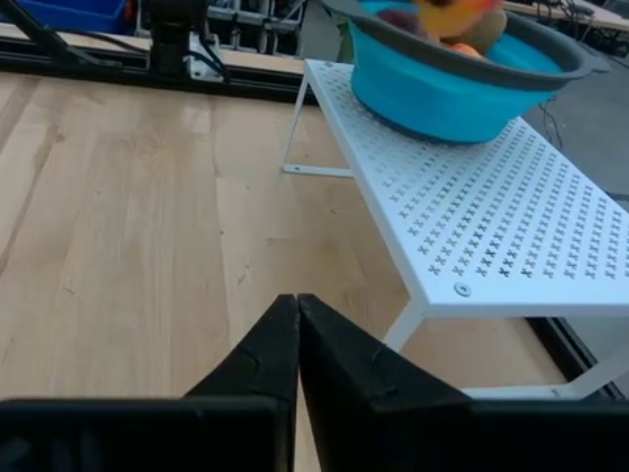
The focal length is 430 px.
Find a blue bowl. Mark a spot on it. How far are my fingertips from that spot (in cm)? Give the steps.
Where the fingertips would meet: pixel (295, 310), depth ≈ 10.9 cm
Blue bowl: pixel (451, 106), depth ≈ 31.3 cm
Forward = object depth - fingertip depth = 31.3 - 10.9 = 20.4 cm
Right of the fingertips ≈ 13.6 cm
Down from the fingertips ≈ -11.6 cm
Straight-line distance = √(forward² + right² + down²) = √(20.4² + 13.6² + (-11.6)²) = 27.1 cm
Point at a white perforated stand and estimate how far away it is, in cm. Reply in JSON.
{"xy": [515, 243], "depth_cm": 27.8}
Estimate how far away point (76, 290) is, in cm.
35.3
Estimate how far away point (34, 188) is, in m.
0.432
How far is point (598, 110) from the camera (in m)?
3.511
